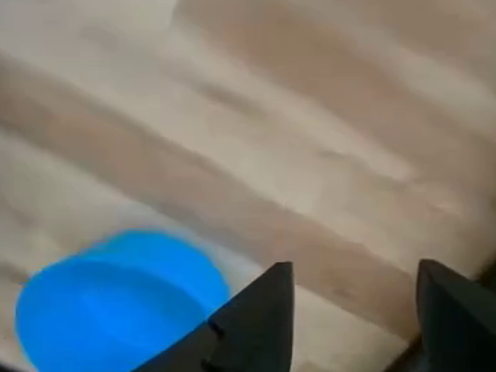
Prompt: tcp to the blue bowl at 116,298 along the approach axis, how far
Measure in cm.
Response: 12.6

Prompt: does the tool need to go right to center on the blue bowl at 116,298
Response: No.

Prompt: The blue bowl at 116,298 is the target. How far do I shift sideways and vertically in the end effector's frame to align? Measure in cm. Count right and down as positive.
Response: (-12.3, 8.5)

